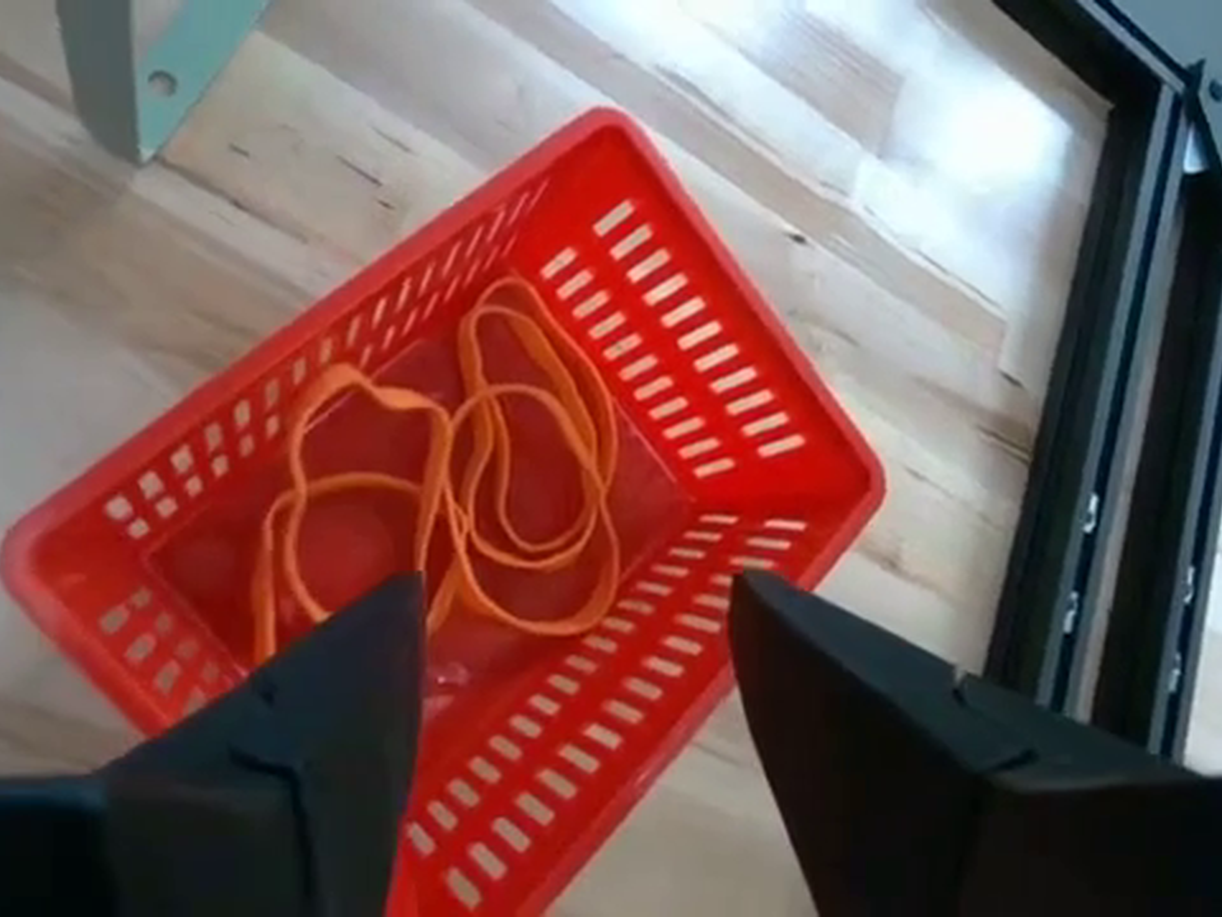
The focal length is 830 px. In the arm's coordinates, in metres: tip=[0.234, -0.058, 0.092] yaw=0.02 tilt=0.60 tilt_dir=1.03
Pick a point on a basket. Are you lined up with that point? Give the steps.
Basket: pixel (749, 475)
Spot straight below the gripper: (412, 583)
Error right in the image ≈ 0.087 m
Error up in the image ≈ 0.028 m
Image right, in the arm's axes = (cos(yaw), sin(yaw)) = (cos(0.02), sin(0.02)) = (1.000, 0.020)
Image up, in the arm's axes = (-sin(yaw), cos(yaw)) = (-0.020, 1.000)
Move = error right · image right + error up · image up = 0.087 · (1.000, 0.020) + 0.028 · (-0.020, 1.000) = (0.086, 0.030) m
Target = tip + move = (0.234, -0.058) + (0.086, 0.030) = (0.320, -0.028) m
Distance to move = √(0.086² + 0.030²) = 0.091 m
Lined up (within 0.02 m)? 0.091 ≥ 0.02, so no
